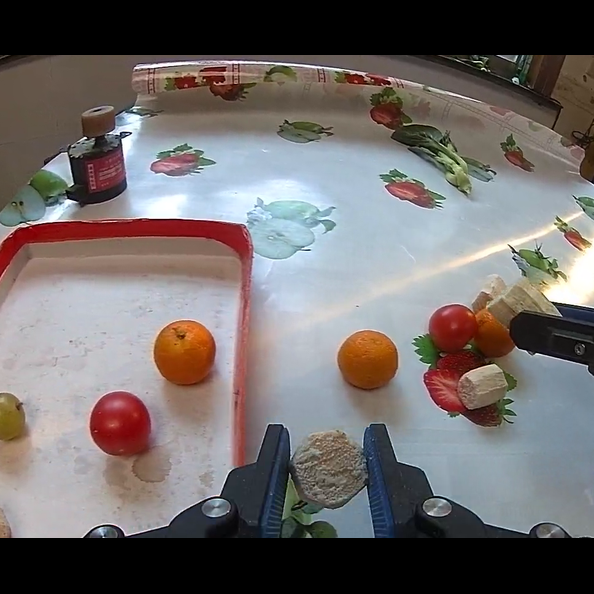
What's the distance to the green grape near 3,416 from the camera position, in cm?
Roughly 15.1 centimetres.
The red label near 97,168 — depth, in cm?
Roughly 31.5 centimetres.
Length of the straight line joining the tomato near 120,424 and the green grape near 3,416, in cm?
Roughly 7.7 centimetres.
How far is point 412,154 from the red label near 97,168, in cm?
Roughly 41.8 centimetres.
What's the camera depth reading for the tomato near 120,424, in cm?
Roughly 15.7 centimetres.
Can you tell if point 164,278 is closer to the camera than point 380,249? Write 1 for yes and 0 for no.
1
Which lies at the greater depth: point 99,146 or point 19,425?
Point 99,146.
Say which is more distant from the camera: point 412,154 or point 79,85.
Point 79,85.
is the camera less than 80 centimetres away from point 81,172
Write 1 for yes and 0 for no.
1
